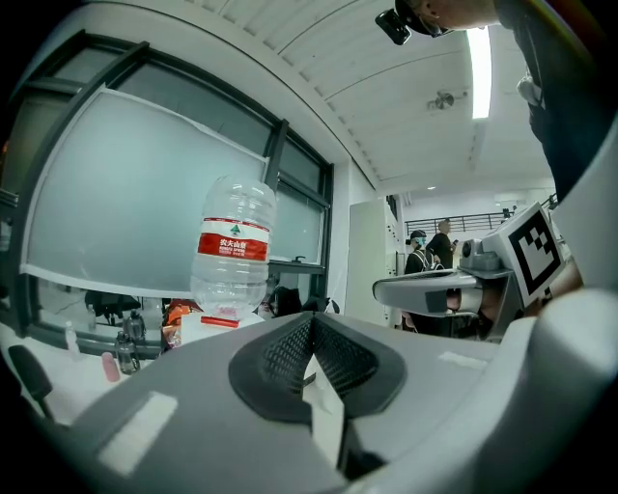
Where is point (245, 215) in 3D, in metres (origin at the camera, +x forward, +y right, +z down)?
(0.367, -0.172, -0.078)

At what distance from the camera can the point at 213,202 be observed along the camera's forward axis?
354 mm

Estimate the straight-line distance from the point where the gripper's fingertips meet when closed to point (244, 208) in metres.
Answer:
0.351

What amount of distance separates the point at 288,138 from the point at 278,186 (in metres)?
0.699

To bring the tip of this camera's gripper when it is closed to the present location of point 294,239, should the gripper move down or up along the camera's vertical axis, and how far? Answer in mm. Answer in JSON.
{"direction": "up", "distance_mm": 104}

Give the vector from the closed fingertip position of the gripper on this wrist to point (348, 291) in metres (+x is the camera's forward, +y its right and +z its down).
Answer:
(1.346, 0.384, 0.438)

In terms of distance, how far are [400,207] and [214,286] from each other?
6992 mm

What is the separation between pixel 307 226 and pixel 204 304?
52.51 inches

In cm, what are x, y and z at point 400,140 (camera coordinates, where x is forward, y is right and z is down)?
(156.0, 122.7, -143.2)

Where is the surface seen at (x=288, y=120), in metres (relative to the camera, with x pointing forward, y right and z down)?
(1.261, -0.234, -1.323)

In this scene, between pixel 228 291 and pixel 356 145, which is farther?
pixel 356 145

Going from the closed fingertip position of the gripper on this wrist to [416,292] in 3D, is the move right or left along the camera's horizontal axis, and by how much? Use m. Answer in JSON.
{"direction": "right", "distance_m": 0.089}

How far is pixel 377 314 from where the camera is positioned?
48.13 inches

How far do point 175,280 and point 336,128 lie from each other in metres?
2.111

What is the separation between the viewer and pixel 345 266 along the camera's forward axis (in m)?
1.515

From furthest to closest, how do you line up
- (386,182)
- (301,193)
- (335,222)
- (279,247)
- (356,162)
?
1. (386,182)
2. (356,162)
3. (335,222)
4. (301,193)
5. (279,247)

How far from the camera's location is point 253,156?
1095 mm

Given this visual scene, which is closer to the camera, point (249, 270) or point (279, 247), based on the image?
point (249, 270)

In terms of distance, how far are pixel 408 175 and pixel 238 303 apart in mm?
3073

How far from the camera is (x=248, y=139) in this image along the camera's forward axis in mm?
1119

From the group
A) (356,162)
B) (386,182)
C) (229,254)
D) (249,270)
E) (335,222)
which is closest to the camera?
(229,254)

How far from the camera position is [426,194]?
215.42 inches

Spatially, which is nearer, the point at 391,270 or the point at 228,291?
the point at 228,291

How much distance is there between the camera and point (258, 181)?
0.404 m

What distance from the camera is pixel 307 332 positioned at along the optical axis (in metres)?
0.094

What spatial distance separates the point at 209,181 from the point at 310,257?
1.170 metres

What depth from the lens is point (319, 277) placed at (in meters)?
1.687
